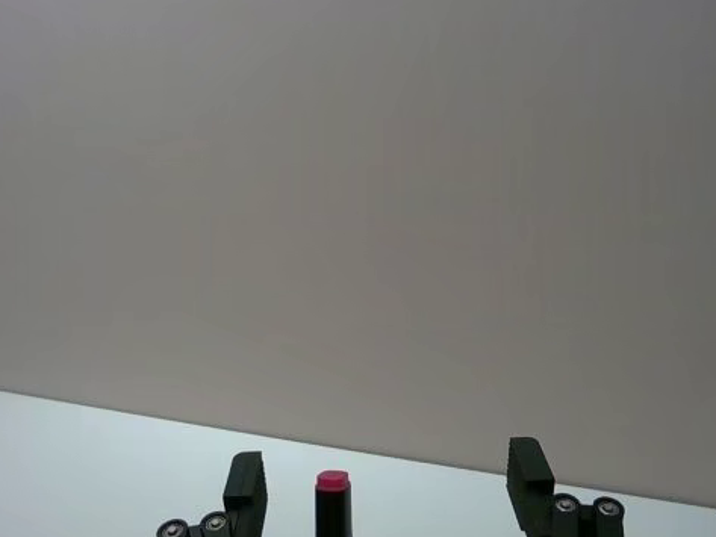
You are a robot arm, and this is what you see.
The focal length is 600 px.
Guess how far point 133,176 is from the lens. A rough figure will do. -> 22 inches
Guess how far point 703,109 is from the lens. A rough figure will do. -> 13 inches
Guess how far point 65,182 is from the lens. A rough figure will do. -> 23 inches
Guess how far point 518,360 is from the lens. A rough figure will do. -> 18 inches
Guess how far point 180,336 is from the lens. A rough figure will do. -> 23 inches
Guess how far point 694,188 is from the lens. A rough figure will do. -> 14 inches
